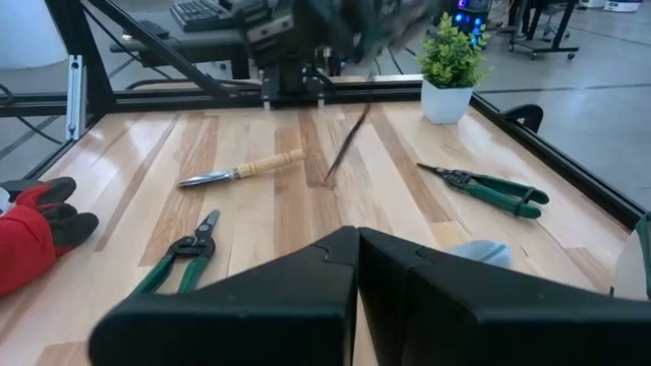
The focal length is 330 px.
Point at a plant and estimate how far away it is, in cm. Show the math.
Pixel: (451, 70)
Opposite edges: (426, 40), (485, 76)
Size in pixels = √((485 − 426)² + (76 − 40)²) = 69 px
True size ≈ 11.6 cm
Depth = focal length × true size / size in pixels = 330 × 11.6 / 69 = 55.5 cm
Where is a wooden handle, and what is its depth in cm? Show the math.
Pixel: (258, 167)
Opposite edges: (238, 172), (303, 154)
Size in pixels = √((303 − 238)² + (172 − 154)²) = 67 px
True size ≈ 9.5 cm
Depth = focal length × true size / size in pixels = 330 × 9.5 / 67 = 46.8 cm
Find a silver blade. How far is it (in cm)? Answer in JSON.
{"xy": [225, 174], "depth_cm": 43.9}
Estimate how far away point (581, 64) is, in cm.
372.4
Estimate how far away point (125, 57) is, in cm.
73.1
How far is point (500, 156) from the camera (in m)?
0.51
